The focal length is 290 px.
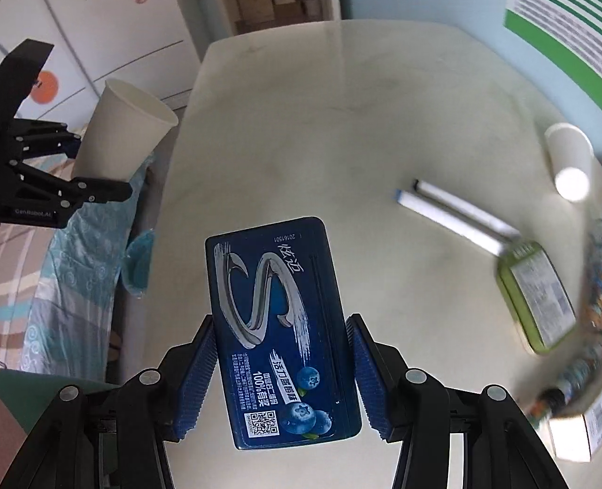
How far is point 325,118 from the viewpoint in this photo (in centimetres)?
30.2

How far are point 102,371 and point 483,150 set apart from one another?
1.179m

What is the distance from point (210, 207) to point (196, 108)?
0.192 meters

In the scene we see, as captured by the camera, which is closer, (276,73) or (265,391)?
(265,391)

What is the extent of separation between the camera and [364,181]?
253 mm

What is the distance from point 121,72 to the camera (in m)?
1.460

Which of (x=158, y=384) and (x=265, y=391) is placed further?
(x=265, y=391)

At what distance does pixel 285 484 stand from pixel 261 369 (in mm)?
122

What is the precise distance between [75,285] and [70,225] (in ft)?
0.714

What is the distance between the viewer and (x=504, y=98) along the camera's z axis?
0.304 m

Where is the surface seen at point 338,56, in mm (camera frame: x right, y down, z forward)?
(63, -293, 379)

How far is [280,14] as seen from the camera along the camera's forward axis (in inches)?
111.97

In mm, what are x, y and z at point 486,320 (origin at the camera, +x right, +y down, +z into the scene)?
(140, 55, 178)

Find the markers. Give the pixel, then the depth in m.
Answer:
[449, 219], 0.215 m

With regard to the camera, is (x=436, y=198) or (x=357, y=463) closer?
(x=357, y=463)

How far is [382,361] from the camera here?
0.085 meters

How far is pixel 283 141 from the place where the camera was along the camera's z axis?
0.952 ft

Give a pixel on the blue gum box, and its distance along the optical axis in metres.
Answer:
(279,330), 0.106 metres

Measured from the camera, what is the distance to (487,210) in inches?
8.73
